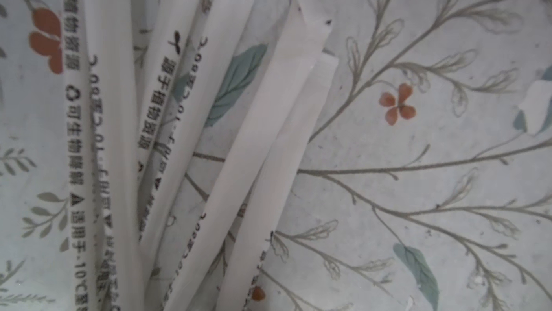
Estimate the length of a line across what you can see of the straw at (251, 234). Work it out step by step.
True size ≈ 1.2 cm
Edge pixels: (239, 230), (269, 242)
Size in pixels = √((269 − 239)² + (242 − 230)²) = 32 px
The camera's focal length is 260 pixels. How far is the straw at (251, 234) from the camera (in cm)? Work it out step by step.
Distance from the camera = focal length × true size / size in pixels = 260 × 1.2 / 32 = 9.8 cm
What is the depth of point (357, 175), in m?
0.09
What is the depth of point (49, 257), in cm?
9.4
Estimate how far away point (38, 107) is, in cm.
8.3
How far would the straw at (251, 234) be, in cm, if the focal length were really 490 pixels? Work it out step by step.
Distance from the camera = focal length × true size / size in pixels = 490 × 1.2 / 32 = 18.4 cm
